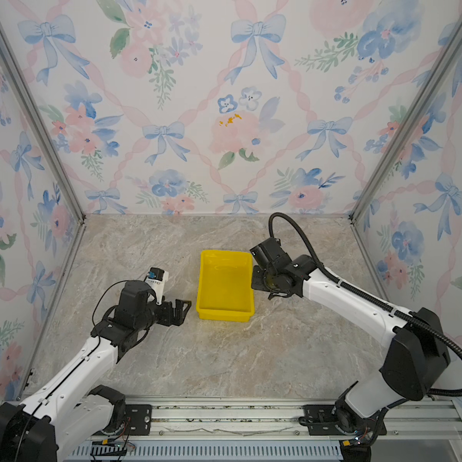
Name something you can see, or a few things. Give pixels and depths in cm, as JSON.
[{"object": "yellow plastic bin", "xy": [225, 294], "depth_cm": 99.4}]
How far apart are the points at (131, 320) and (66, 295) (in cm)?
47.9
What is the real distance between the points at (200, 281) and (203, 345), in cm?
20.0
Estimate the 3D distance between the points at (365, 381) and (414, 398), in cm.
12.9
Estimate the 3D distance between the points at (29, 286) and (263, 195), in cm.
90.7
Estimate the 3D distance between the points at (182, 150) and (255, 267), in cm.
51.8
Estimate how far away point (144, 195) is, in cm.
118.2
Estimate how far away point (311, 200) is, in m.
1.20
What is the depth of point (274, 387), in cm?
81.2
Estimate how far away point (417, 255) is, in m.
0.91
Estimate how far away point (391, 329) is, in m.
0.46
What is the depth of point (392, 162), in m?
1.01
